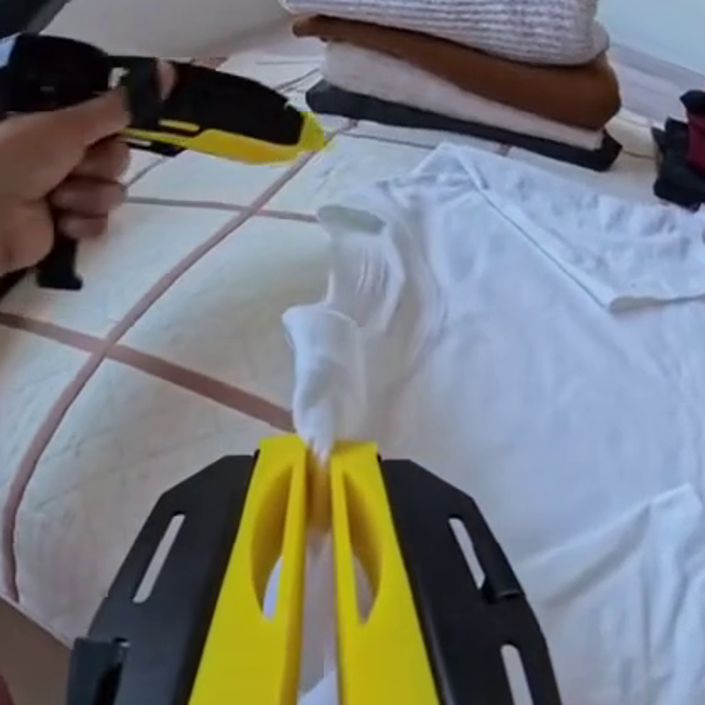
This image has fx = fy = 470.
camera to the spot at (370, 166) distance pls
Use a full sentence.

Along the camera's viewing axis, the spot at (370, 166) is 49 centimeters out.

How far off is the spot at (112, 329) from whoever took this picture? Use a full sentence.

The spot at (112, 329) lies at roughly 31 centimeters from the camera.

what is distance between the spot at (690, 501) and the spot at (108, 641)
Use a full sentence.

The spot at (690, 501) and the spot at (108, 641) sit about 26 centimeters from each other.

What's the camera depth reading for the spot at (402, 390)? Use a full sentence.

In camera coordinates, the spot at (402, 390) has a depth of 27 centimeters.

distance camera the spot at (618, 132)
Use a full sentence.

The distance from the camera to the spot at (618, 132) comes out to 63 centimeters.

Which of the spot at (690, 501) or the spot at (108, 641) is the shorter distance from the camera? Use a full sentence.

In the comparison between the spot at (690, 501) and the spot at (108, 641), the closer to the camera is the spot at (108, 641).

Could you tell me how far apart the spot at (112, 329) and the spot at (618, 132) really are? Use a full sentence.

The distance separating the spot at (112, 329) and the spot at (618, 132) is roughly 71 centimeters.

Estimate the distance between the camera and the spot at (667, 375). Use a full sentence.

The range from the camera to the spot at (667, 375) is 28 centimeters.

